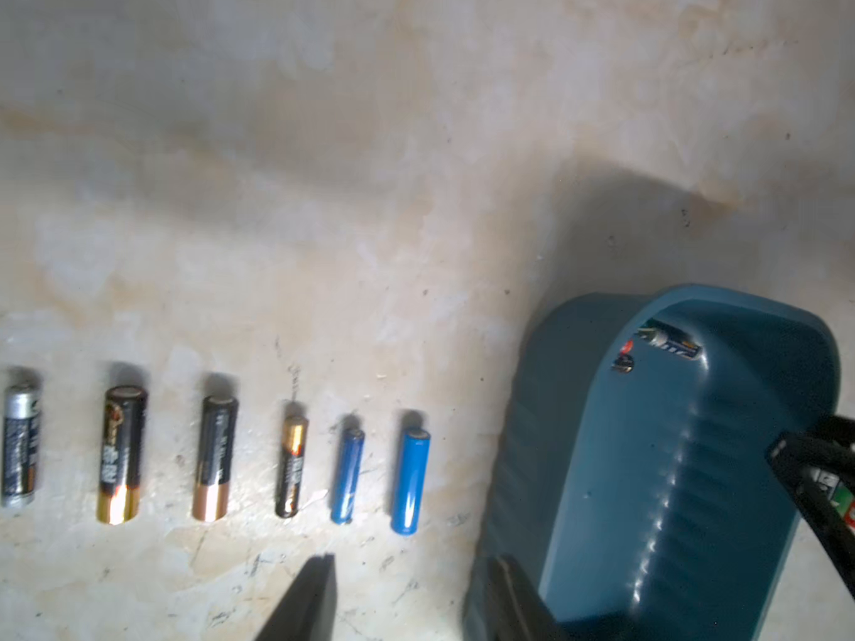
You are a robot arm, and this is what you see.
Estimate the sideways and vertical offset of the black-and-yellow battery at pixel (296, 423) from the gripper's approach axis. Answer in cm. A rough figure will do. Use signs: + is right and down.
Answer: [-6, 3]
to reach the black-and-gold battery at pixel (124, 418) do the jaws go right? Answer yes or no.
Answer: no
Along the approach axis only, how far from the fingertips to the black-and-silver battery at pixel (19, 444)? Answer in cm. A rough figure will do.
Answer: 6
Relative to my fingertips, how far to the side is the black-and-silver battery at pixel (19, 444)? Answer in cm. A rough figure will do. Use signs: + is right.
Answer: -15
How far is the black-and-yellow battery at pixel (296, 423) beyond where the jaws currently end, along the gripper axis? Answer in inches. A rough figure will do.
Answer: 3
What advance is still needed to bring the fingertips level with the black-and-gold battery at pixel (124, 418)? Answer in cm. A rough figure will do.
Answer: 7
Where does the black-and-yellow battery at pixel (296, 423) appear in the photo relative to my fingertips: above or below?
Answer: above
